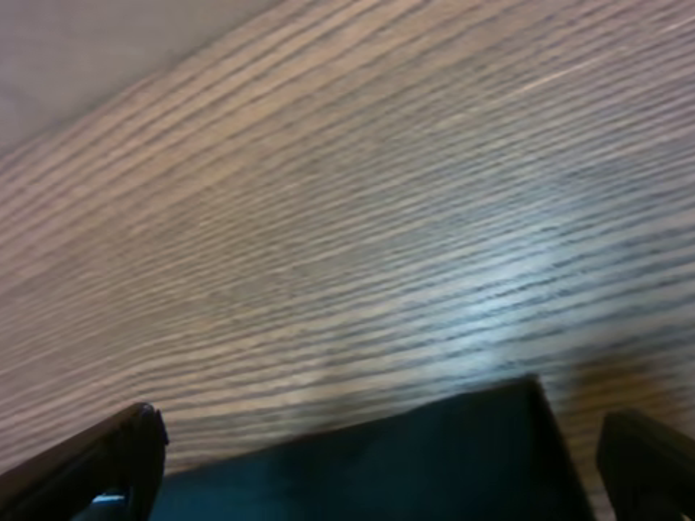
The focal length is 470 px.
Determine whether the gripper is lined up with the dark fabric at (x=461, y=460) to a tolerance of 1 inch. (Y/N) N.
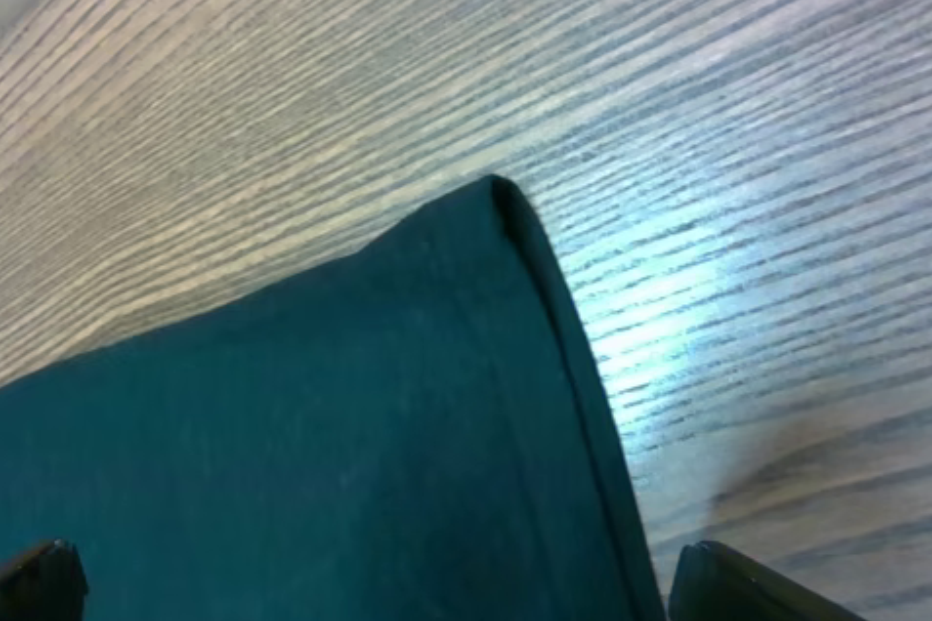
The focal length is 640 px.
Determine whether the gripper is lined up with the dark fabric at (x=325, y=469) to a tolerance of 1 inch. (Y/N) N.
